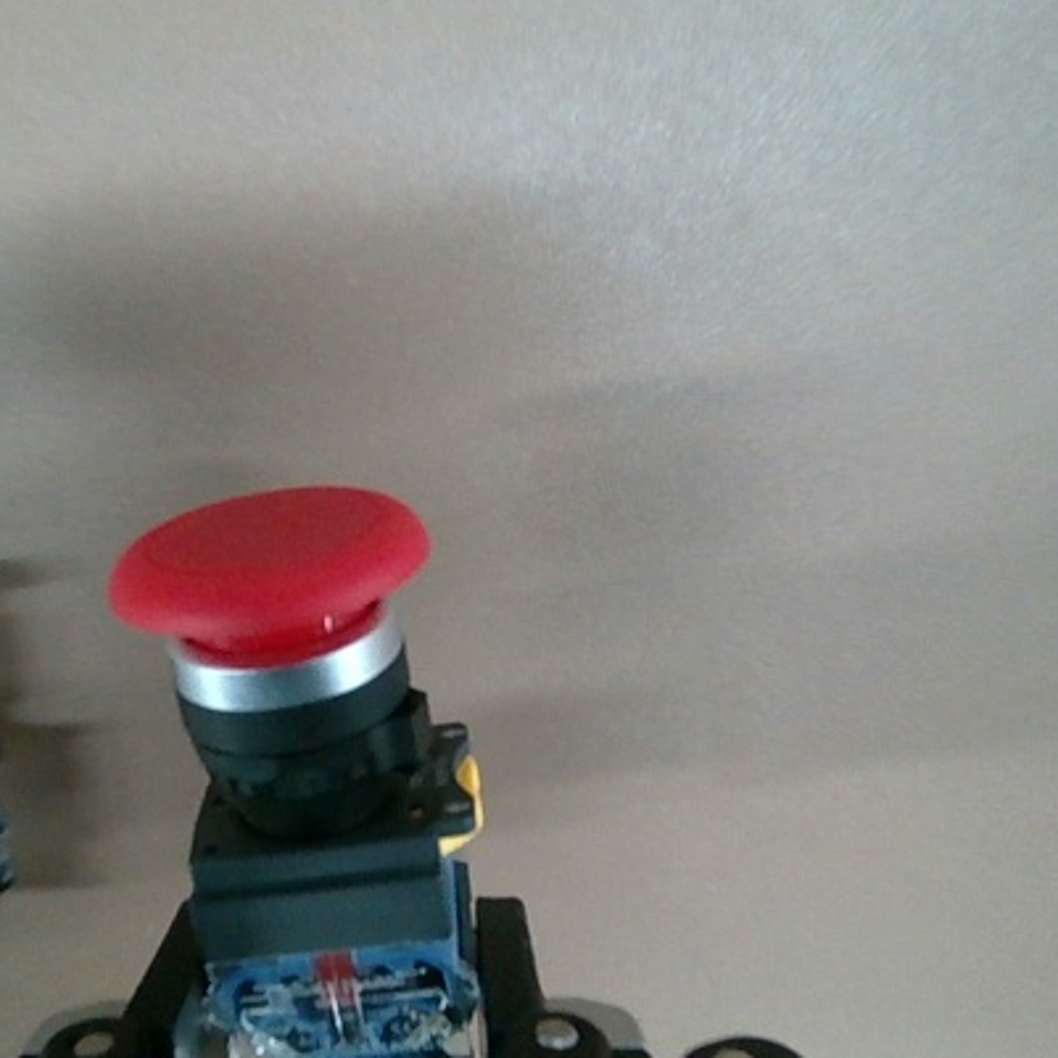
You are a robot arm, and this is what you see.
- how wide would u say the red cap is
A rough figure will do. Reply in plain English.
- The red cap measures 0.04m across.
